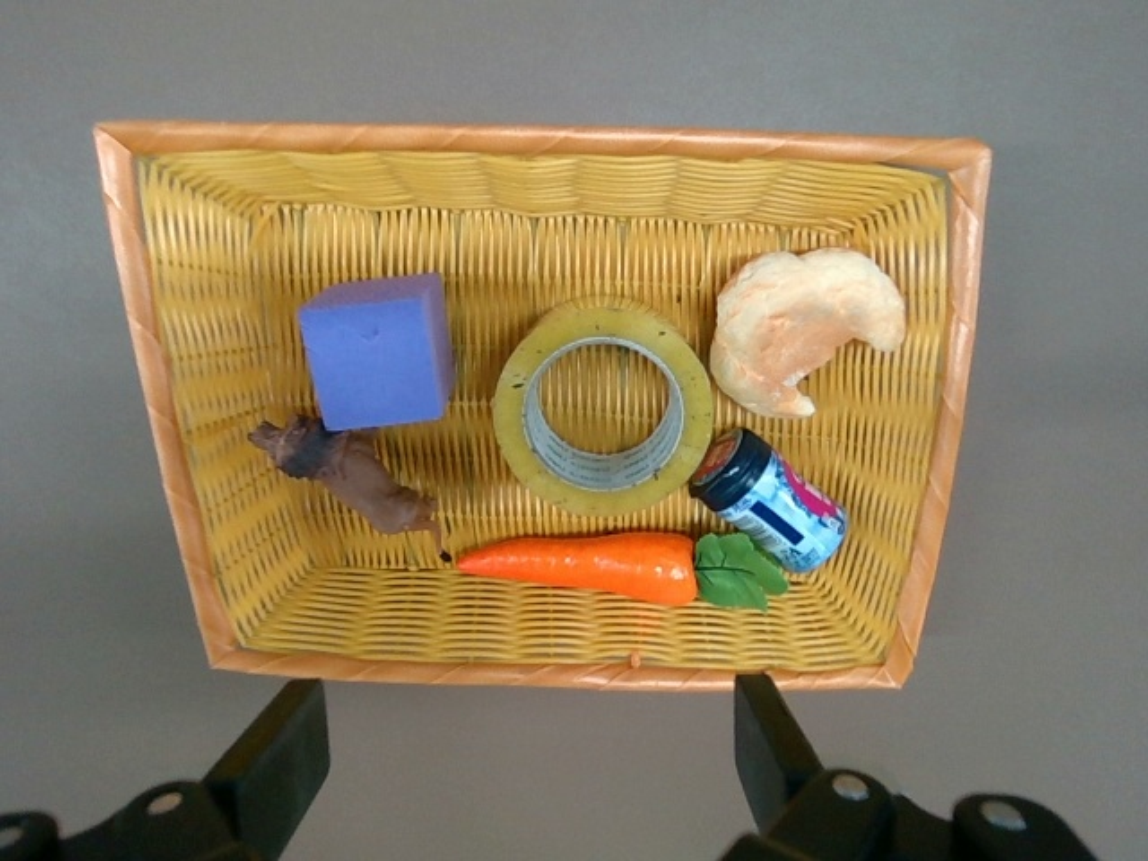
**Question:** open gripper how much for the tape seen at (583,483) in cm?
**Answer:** 10.9

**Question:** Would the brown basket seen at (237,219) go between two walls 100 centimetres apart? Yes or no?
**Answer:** Yes

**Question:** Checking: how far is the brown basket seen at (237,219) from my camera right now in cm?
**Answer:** 35.4

